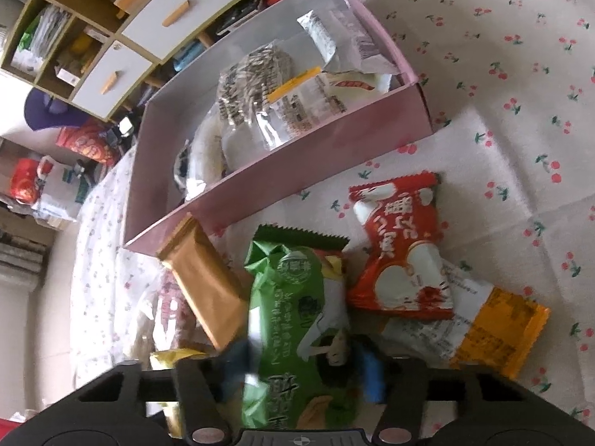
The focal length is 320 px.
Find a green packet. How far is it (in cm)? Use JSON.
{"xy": [303, 386], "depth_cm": 11.7}
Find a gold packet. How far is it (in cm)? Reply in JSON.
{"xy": [217, 299], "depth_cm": 18.6}
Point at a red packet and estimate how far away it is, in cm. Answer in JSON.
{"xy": [402, 280], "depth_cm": 14.0}
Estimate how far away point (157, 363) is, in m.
0.191
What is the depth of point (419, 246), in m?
0.140
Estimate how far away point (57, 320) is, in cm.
146.6
